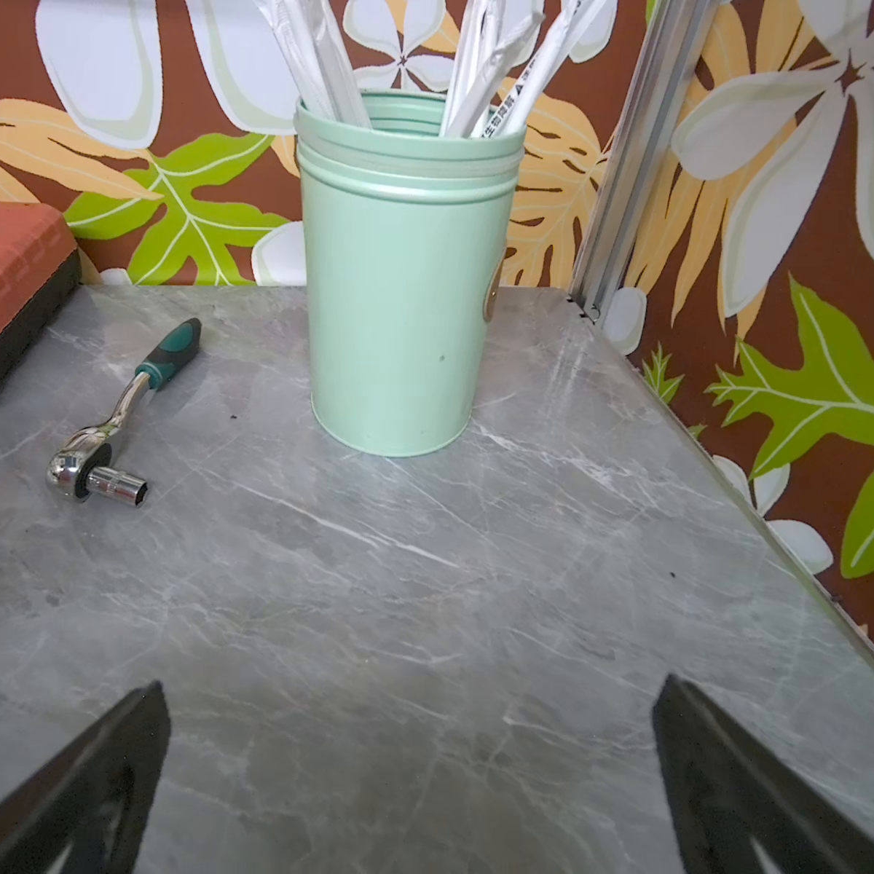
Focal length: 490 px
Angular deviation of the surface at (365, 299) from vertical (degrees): 0 degrees
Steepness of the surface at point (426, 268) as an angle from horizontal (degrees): 88 degrees
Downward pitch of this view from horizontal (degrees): 40 degrees
